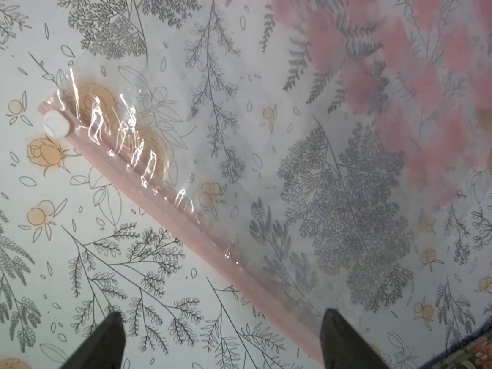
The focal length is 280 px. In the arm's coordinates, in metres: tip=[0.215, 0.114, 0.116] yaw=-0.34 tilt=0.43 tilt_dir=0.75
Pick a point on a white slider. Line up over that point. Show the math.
White slider: pixel (56, 125)
Spot straight below the gripper: (190, 229)
Gap right in the image ≈ -0.081 m
Gap up in the image ≈ 0.066 m
Image right, in the arm's axes = (cos(yaw), sin(yaw)) = (cos(-0.34), sin(-0.34)) = (0.943, -0.333)
Image up, in the arm's axes = (-sin(yaw), cos(yaw)) = (0.333, 0.943)
Move = gap right · image right + gap up · image up = -0.081 · (0.943, -0.333) + 0.066 · (0.333, 0.943) = (-0.054, 0.089) m
Goal = tip + move = (0.215, 0.114) + (-0.054, 0.089) = (0.161, 0.203) m
Length of the move = √((-0.054)² + 0.089²) = 0.104 m
Already lined up (within 0.02 m)? 0.104 ≥ 0.02, so no
